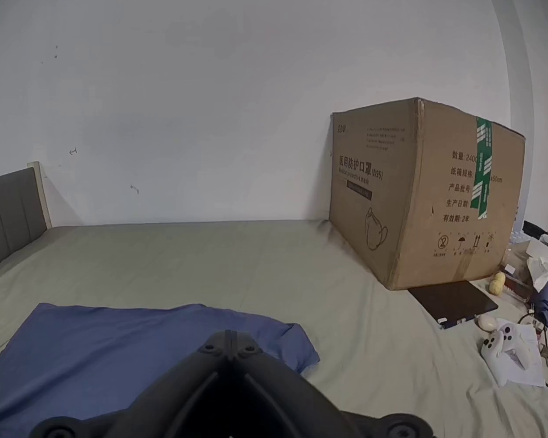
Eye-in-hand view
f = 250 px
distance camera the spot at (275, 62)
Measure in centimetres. Estimated at 95.5 cm.
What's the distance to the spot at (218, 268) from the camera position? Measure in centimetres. The depth is 71.4 cm.
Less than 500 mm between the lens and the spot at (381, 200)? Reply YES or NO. NO
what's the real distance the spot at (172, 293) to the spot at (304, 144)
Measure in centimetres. I get 83.5 cm.
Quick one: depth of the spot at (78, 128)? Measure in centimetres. I'd estimate 90.3 cm.
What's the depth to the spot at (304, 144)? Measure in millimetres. 1091 mm.
